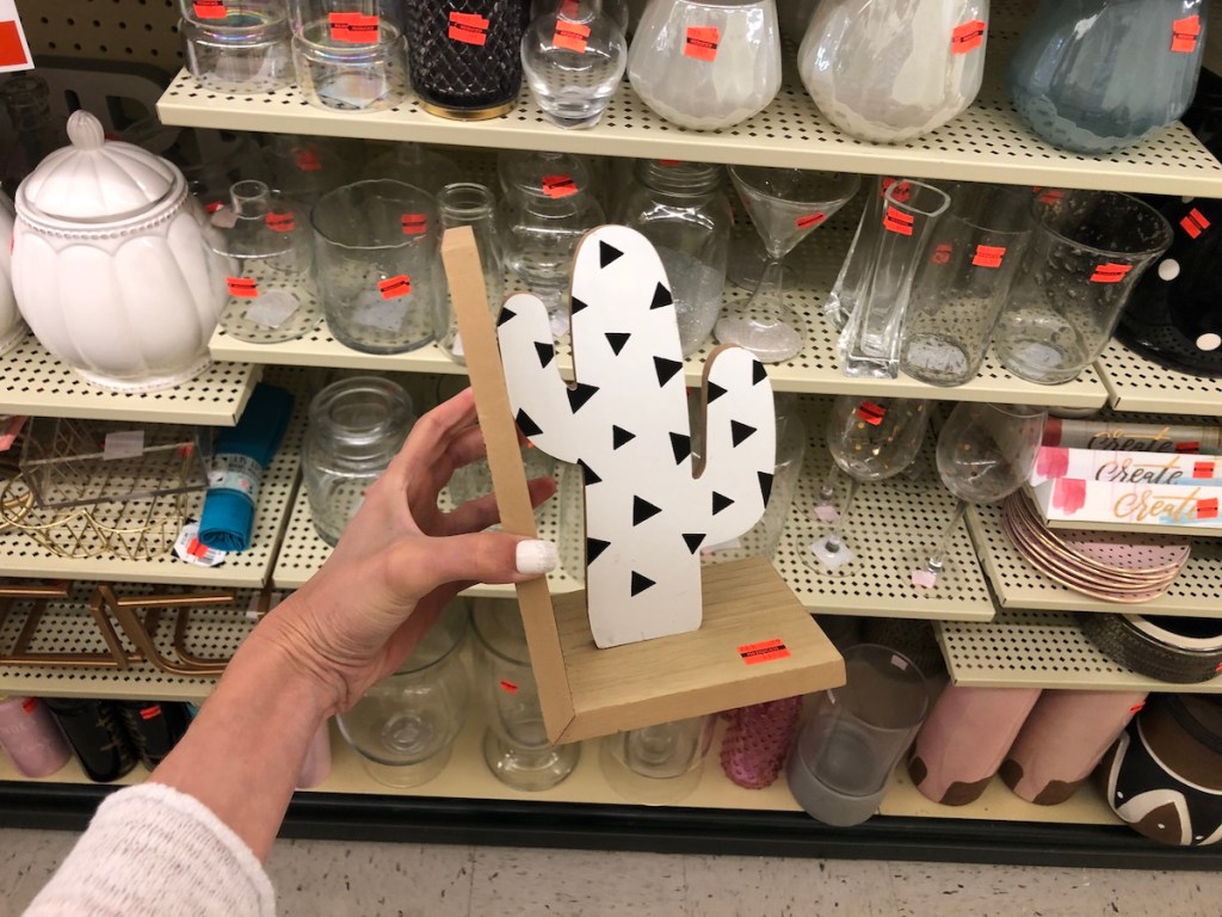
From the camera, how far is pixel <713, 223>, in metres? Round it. 1.3 m
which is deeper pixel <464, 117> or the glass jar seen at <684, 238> the glass jar seen at <684, 238>
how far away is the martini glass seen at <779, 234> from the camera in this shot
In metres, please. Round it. 1.3 m
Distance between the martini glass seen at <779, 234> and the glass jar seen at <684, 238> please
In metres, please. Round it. 0.1 m
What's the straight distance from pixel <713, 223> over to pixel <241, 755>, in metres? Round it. 0.6 m
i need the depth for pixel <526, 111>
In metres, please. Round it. 1.2 m
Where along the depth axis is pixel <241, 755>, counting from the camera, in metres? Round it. 1.1 m
